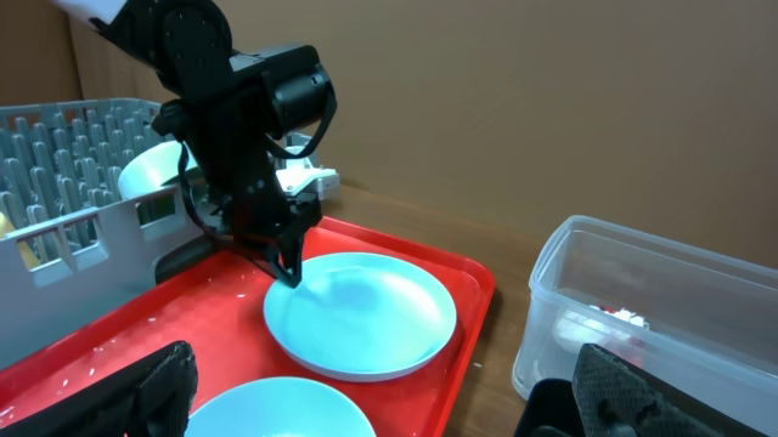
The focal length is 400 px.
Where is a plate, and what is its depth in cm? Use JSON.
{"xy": [362, 323], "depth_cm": 38.2}
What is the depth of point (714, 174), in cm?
47.4
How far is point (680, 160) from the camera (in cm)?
48.5
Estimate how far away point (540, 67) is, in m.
0.521
